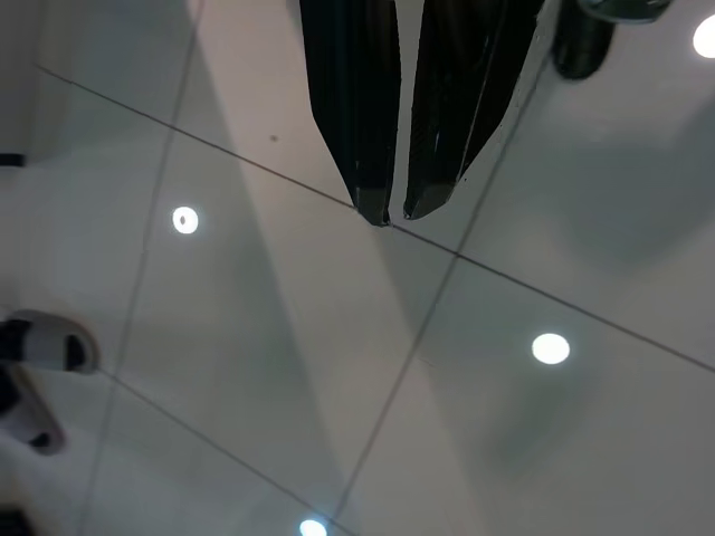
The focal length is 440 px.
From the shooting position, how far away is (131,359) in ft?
3.239

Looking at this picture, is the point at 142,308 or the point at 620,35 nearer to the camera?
the point at 620,35

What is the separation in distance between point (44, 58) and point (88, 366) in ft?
2.221

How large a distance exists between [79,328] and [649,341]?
1127 millimetres

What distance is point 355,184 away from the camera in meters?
0.087

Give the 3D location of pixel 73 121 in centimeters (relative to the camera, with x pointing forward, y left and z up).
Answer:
(93.8, 60.3, 33.4)

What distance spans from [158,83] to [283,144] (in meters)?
0.305

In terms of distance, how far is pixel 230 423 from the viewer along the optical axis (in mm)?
924

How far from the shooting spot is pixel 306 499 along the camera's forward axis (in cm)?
89.5

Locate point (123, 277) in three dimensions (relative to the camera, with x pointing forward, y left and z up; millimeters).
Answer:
(955, 503, 0)

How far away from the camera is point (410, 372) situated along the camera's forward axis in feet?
2.553

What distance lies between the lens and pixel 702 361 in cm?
62.9

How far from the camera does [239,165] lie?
0.827 metres

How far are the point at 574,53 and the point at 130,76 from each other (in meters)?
0.808

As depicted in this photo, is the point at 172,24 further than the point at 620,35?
Yes

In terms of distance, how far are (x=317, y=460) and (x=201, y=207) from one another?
1.797 ft

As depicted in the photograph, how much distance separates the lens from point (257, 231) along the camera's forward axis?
836 millimetres

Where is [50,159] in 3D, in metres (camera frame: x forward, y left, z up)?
(0.974, 0.675, 0.263)

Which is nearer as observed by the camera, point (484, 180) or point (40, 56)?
point (484, 180)

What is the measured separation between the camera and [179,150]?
2.840 feet

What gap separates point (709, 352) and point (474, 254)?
357 mm
